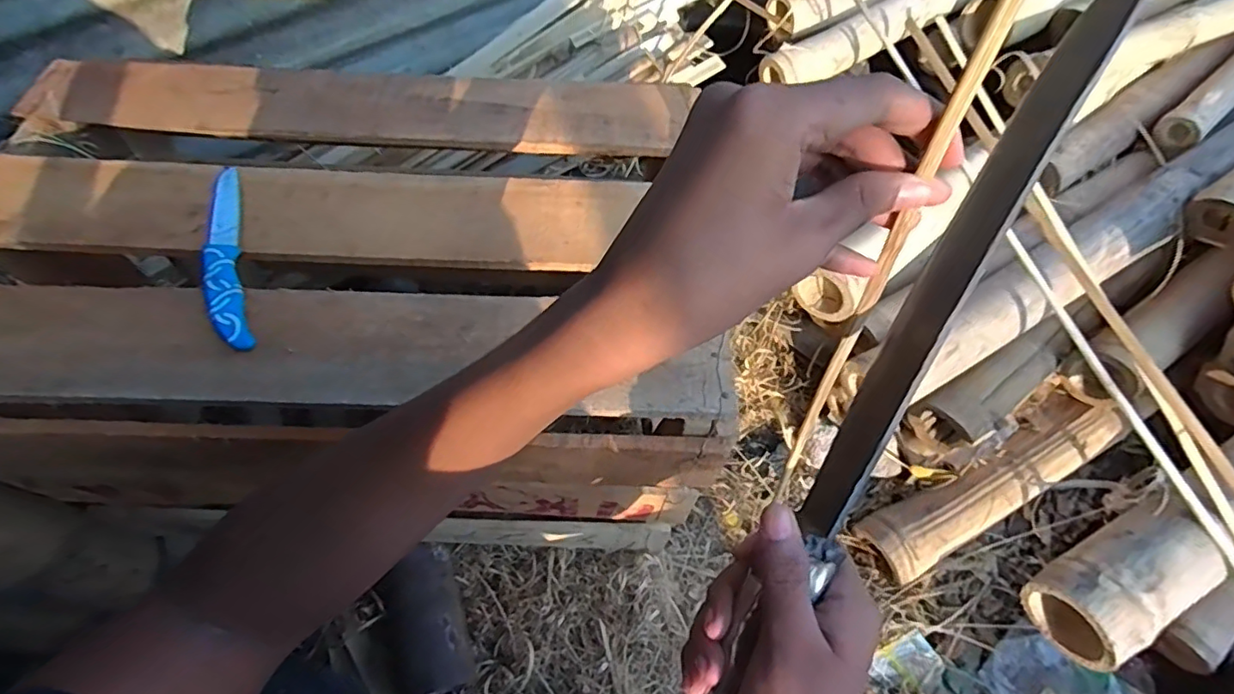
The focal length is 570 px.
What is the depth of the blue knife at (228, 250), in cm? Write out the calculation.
Opposite edges: (225, 168), (243, 351)
True span parallel to the image plane ≈ 13.3 cm
Span in pixels = √((243 - 225)² + (351 - 168)²) = 184 px
Depth = focal length · true span / span in pixels = 570 · 13.3 / 184 = 41.2 cm
